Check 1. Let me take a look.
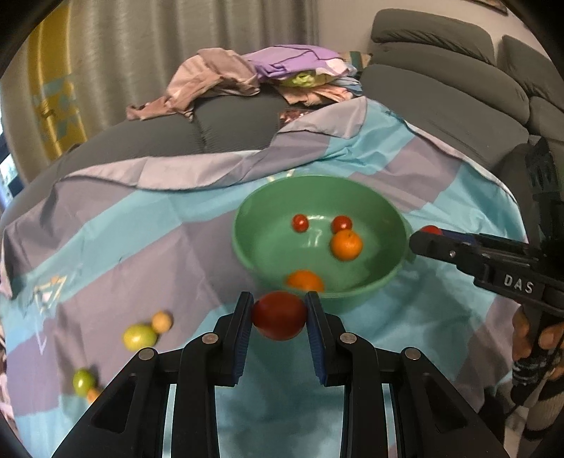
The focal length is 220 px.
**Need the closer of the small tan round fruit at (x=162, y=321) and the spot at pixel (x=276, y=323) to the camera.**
the spot at pixel (x=276, y=323)

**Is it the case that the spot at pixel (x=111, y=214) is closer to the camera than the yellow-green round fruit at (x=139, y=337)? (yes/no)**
no

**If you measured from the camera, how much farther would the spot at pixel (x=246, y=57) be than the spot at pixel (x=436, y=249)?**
about 34.7 cm

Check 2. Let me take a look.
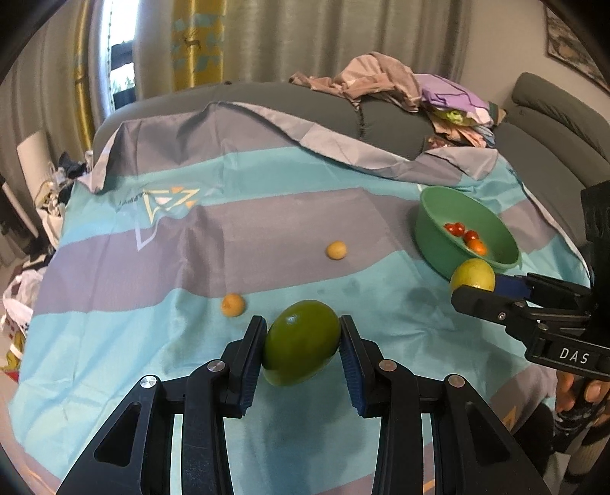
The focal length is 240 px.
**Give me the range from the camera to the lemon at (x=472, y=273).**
about 12.9 cm

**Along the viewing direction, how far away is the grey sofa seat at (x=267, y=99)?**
about 48.9 cm

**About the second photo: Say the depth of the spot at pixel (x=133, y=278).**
about 26.7 cm

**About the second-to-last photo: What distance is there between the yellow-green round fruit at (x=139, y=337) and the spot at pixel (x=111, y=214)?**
about 35.4 cm

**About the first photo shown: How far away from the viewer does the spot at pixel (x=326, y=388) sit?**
about 17.3 cm

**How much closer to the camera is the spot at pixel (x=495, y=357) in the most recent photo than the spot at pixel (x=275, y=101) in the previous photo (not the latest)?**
34.3 cm

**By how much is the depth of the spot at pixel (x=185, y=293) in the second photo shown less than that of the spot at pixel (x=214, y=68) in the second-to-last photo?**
18.0 cm

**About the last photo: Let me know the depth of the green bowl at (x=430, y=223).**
about 29.6 cm

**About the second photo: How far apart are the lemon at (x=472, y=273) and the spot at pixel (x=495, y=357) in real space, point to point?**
about 18.6 cm

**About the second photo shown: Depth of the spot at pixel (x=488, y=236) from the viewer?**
about 35.6 cm

